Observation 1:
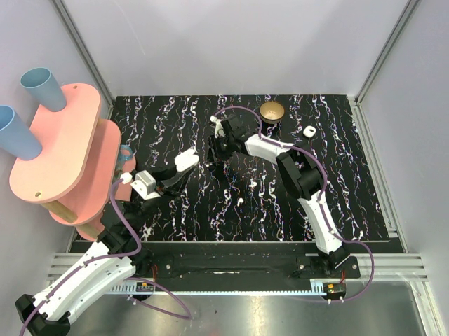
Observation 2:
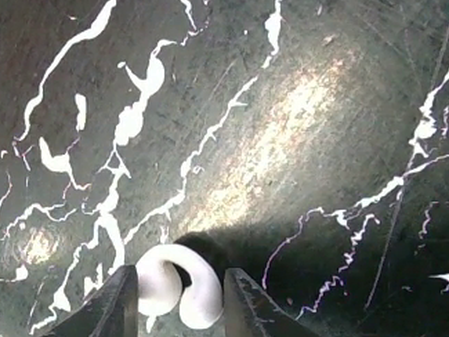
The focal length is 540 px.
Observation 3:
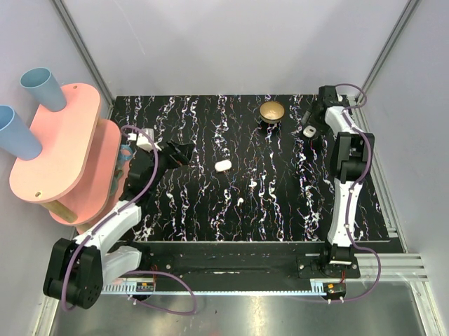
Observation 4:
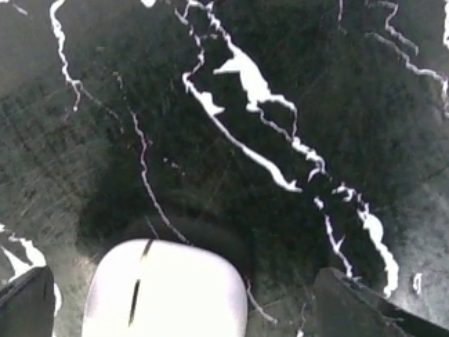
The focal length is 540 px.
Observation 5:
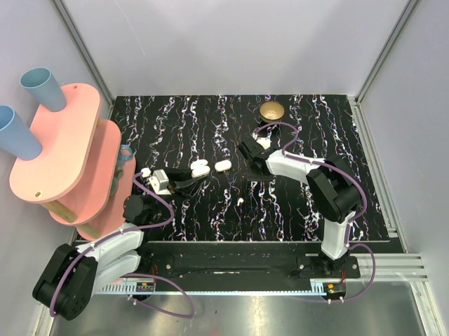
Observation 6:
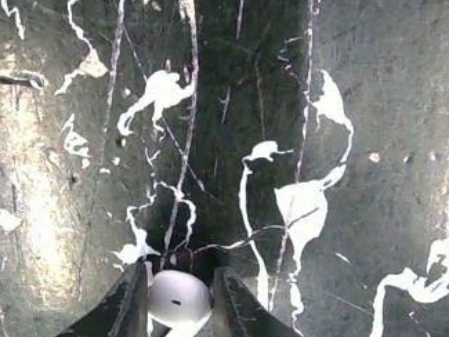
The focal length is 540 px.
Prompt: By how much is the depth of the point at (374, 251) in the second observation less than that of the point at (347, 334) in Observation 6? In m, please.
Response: 0.028

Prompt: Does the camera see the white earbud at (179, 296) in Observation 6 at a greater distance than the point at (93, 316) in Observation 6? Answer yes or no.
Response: yes

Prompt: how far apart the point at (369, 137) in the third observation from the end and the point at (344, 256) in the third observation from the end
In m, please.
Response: 0.034

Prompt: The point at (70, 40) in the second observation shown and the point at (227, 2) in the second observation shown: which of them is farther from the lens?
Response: point at (70, 40) in the second observation shown

